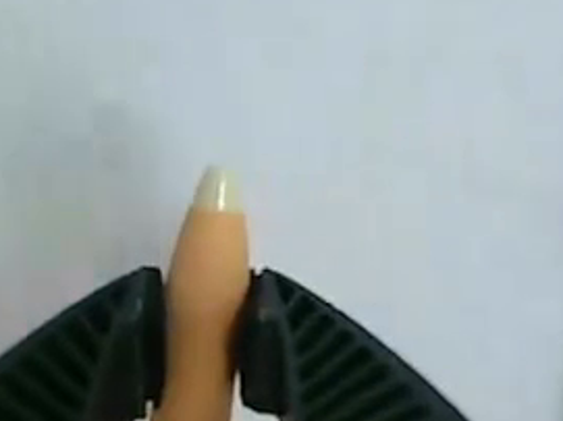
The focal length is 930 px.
The distance between the lens and point x=113, y=81 is fifteen centimetres.
Between the pencil at x=192, y=399 and point x=381, y=204, the one that comes first in depth is the pencil at x=192, y=399.
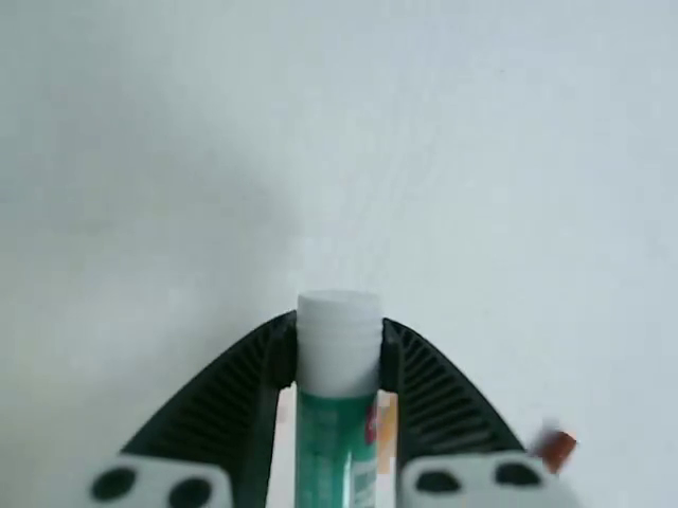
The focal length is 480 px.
The distance between the lens and point x=431, y=271 is nineteen centimetres.
Between the glue stick at x=336, y=424 and point x=161, y=285, the one that comes first in depth is the glue stick at x=336, y=424.
